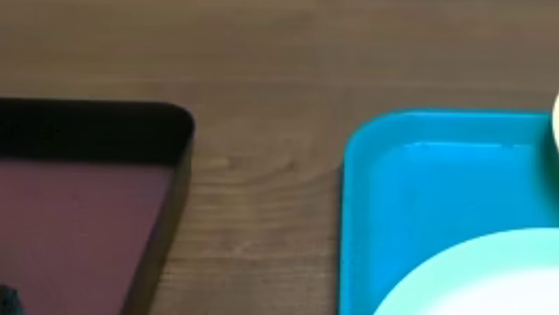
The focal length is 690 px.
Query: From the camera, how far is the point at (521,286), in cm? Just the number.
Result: 31.1
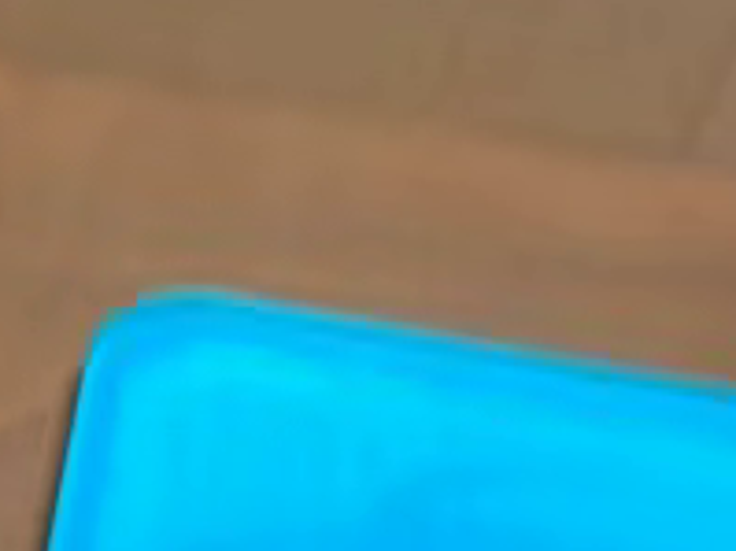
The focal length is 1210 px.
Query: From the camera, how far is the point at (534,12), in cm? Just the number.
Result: 63.9
